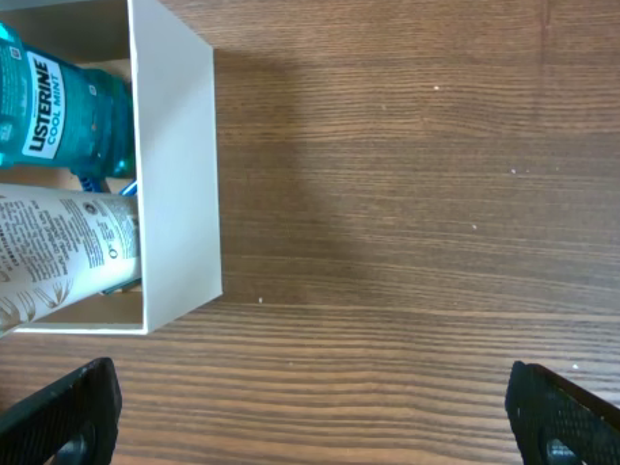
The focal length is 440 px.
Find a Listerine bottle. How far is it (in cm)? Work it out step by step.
Location: (0, 107)
Opposite edges: (8, 166), (20, 39)
Span in the image = sqrt((20 - 8)^2 + (166 - 39)^2) = 128 px
Real span: about 6.8 cm
Distance = focal length * real span / span in the image = 440 * 6.8 / 128 = 23.4 cm
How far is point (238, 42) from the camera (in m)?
0.322
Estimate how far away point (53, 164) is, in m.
0.272
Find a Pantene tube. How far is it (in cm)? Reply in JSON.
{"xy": [10, 250], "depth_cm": 17.4}
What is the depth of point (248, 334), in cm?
32.9
